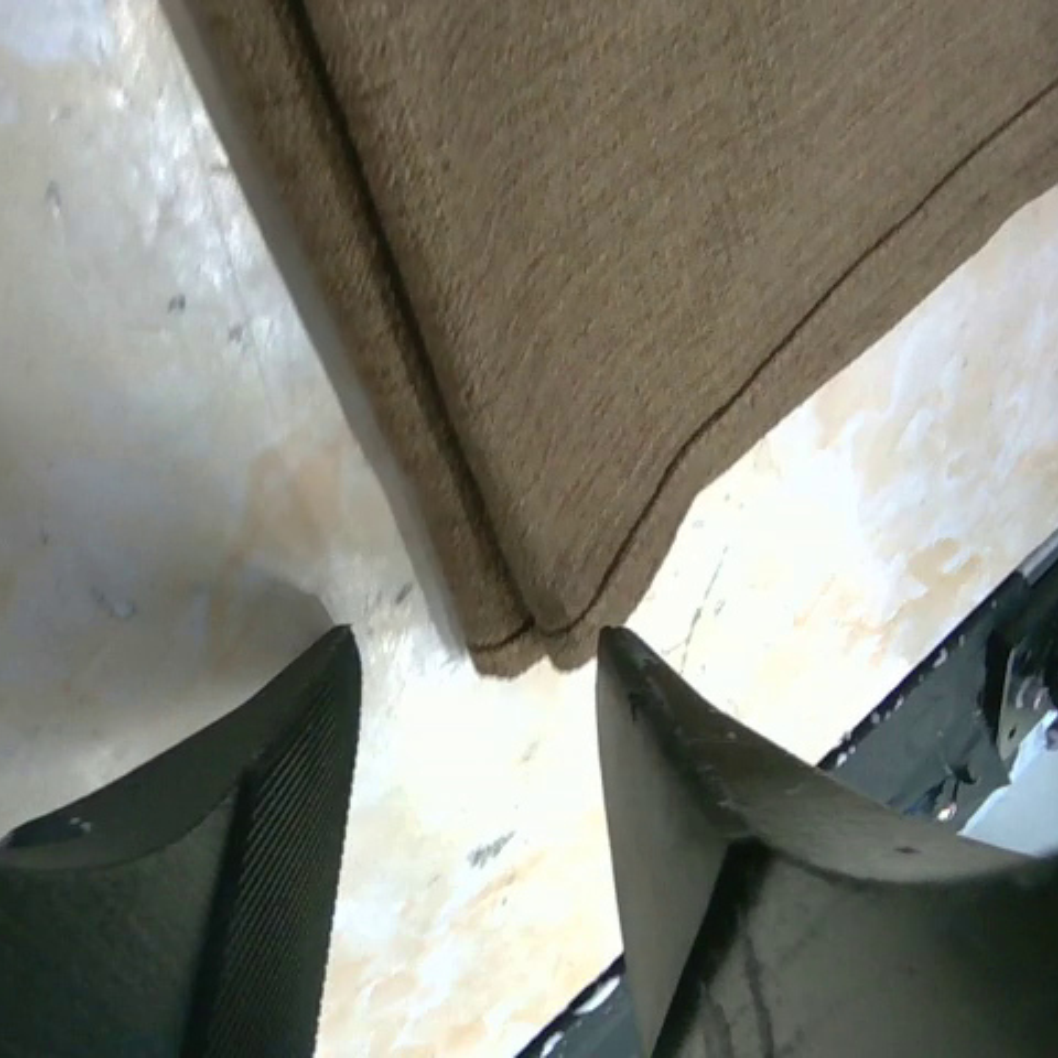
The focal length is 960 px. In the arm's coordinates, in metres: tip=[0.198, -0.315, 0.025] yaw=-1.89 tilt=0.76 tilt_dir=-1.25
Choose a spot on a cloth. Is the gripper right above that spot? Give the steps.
Cloth: pixel (635, 199)
Spot straight below the gripper: (419, 613)
Error right in the image ≈ 0.041 m
Error up in the image ≈ 0.064 m
Image right, in the arm's axes = (cos(yaw), sin(yaw)) = (cos(-1.89), sin(-1.89)) = (-0.314, -0.949)
Image up, in the arm's axes = (-sin(yaw), cos(yaw)) = (0.949, -0.314)
Move = error right * image right + error up * image up = 0.041 * (-0.314, -0.949) + 0.064 * (0.949, -0.314) = (0.048, -0.059) m
Target = tip + move = (0.198, -0.315) + (0.048, -0.059) = (0.246, -0.374) m
Distance to move = sqrt(0.048^2 + (-0.059)^2) = 0.076 m
Lined up (within 0.02 m)? 0.076 >= 0.02, so no
